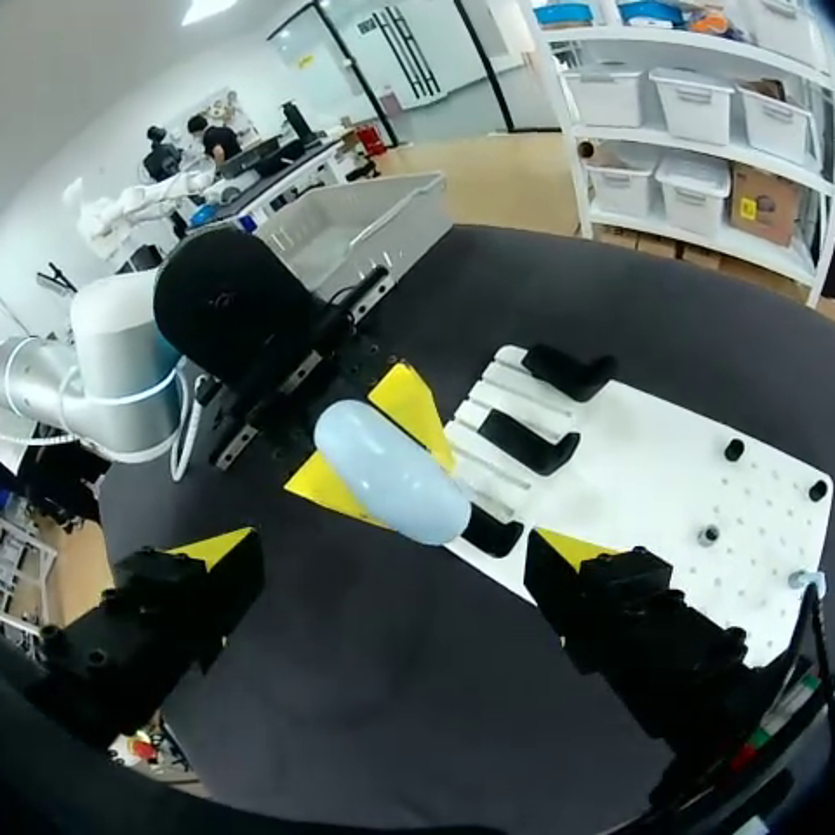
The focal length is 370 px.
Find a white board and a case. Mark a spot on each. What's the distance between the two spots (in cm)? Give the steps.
White board: pixel (653, 489), depth ≈ 18.2 cm
Case: pixel (390, 468), depth ≈ 9.9 cm
Difference across the image ≈ 15.7 cm
Depth difference = 18.2 - 9.9 = 8.3 cm
Distance = √(difference across the image² + depth difference²) = √(15.7² + 8.3²) = 17.8 cm
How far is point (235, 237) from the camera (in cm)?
14.6
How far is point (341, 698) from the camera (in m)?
0.185
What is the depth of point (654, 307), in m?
0.257
